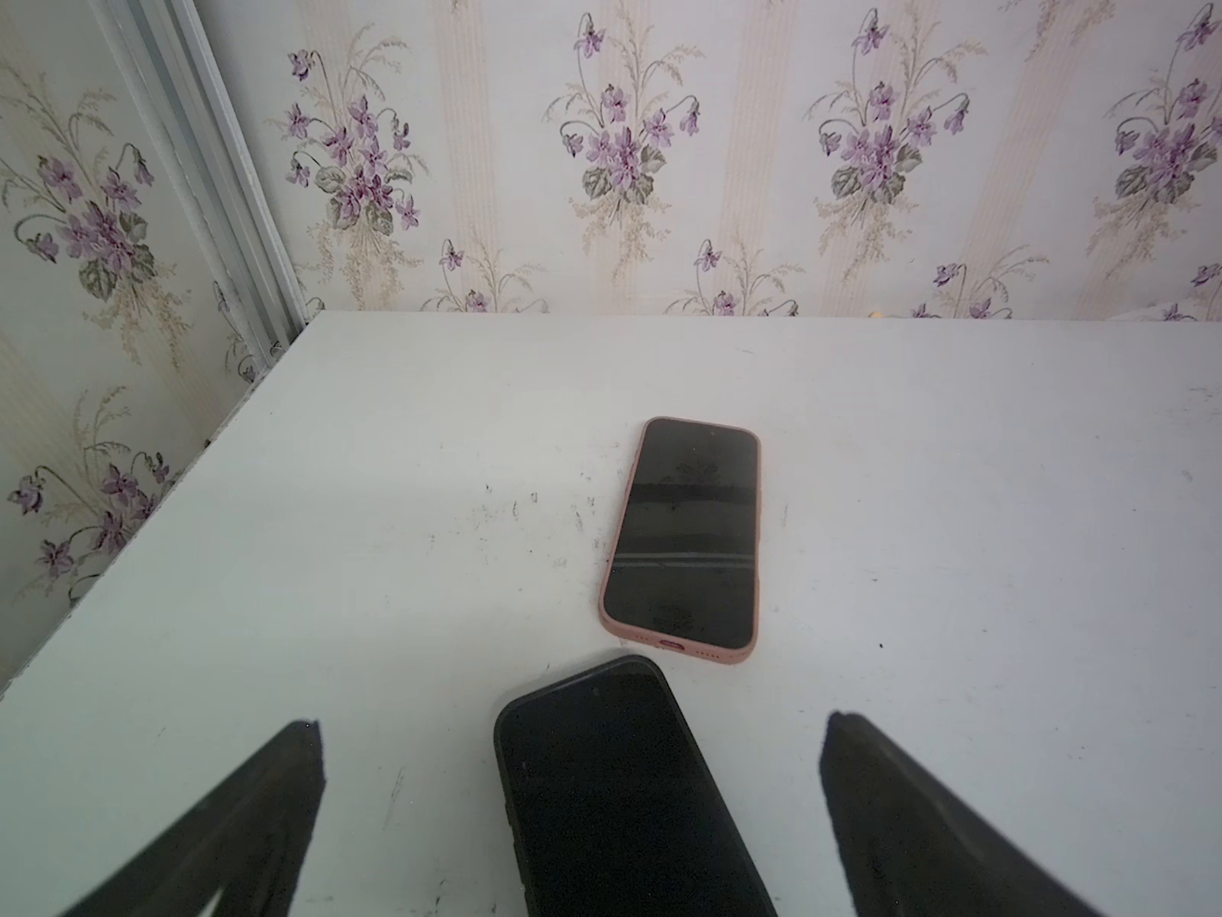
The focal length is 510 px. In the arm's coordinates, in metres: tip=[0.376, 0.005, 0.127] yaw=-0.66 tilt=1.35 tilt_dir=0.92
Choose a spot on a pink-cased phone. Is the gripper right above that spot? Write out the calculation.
Pink-cased phone: at (629, 632)
Spot straight below the gripper: (593, 905)
Offset right in the picture ~ 0.020 m
Offset up in the picture ~ 0.094 m
Picture right, in the arm's axes = (cos(yaw), sin(yaw)) = (cos(-0.66), sin(-0.66)) = (0.790, -0.613)
Picture up, in the arm's axes = (-sin(yaw), cos(yaw)) = (0.613, 0.790)
Move = offset right * picture right + offset up * picture up = 0.020 * (0.790, -0.613) + 0.094 * (0.613, 0.790) = (0.073, 0.062) m
New position = tip + move = (0.376, 0.005) + (0.073, 0.062) = (0.449, 0.067) m
Length of the move = sqrt(0.073**2 + 0.062**2) = 0.096 m
Lined up (within 0.02 m)? 0.096 >= 0.02, so no
